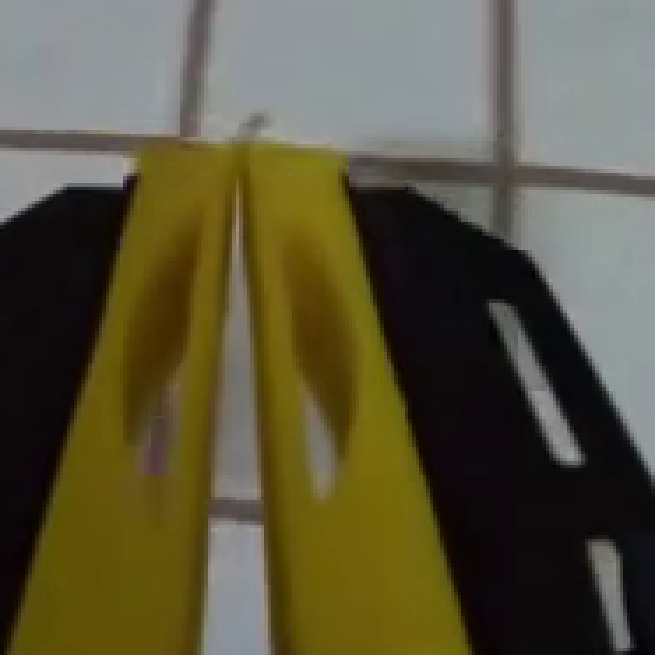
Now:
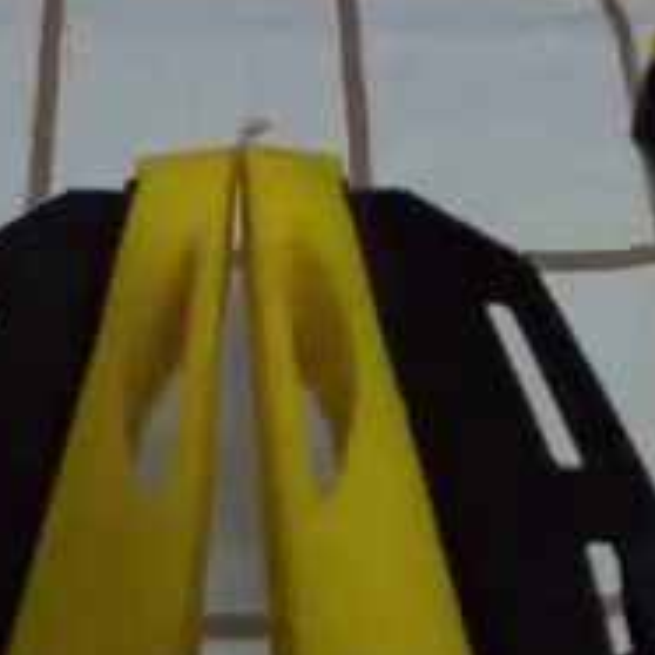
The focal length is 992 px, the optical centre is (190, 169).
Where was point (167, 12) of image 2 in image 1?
out of view
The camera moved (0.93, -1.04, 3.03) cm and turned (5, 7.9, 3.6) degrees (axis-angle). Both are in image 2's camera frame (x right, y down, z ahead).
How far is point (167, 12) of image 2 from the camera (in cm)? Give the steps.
Same point in image 1: out of view, so can't triangulate
Depth ≈ 91.0 cm
